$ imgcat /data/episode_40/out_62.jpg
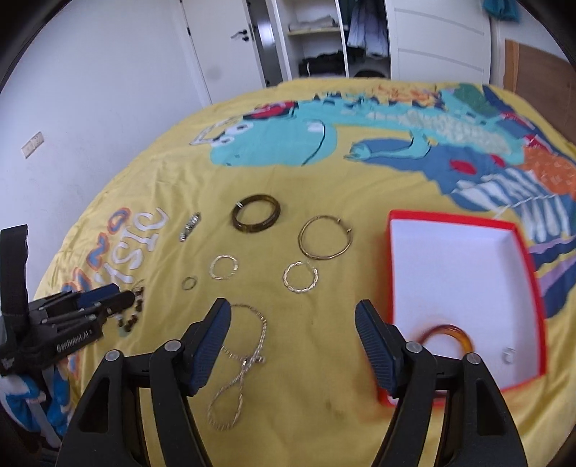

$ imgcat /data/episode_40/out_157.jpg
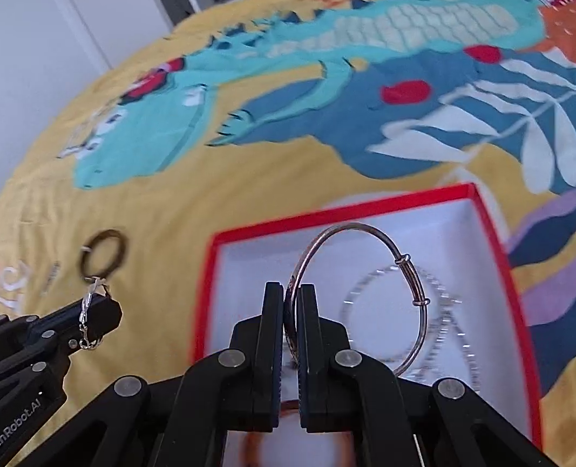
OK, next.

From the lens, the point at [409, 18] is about 451 mm away.
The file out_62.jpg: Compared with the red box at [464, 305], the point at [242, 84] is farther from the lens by 1321 mm.
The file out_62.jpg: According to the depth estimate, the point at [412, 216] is 235 mm from the camera.
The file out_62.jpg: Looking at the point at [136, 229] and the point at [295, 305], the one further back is the point at [136, 229].
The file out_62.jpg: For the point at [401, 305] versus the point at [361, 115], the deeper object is the point at [361, 115].
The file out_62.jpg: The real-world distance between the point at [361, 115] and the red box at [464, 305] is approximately 533 mm.
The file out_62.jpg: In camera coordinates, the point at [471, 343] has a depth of 154 mm.
